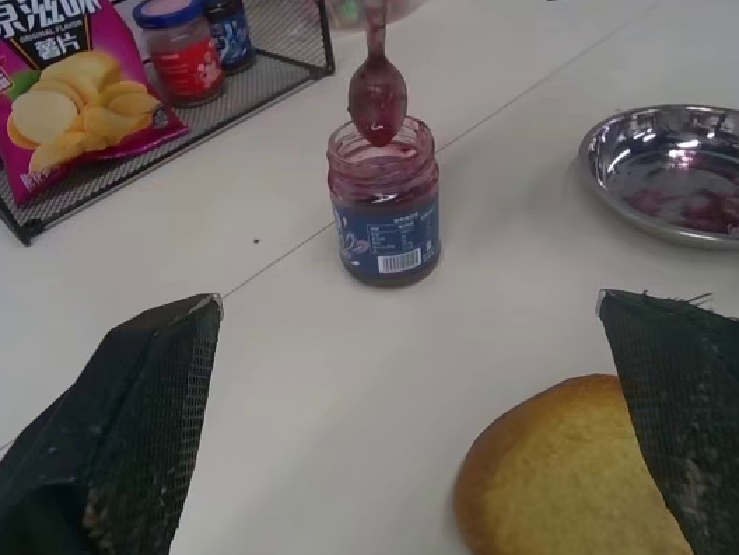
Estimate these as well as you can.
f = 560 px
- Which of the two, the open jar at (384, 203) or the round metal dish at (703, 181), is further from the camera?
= round metal dish
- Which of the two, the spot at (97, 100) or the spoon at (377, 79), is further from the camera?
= spot at (97, 100)
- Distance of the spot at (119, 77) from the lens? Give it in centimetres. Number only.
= 39.4
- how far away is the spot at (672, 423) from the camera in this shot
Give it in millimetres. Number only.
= 80
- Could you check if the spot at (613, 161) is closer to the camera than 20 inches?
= yes
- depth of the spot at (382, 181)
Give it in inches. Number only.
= 10.5
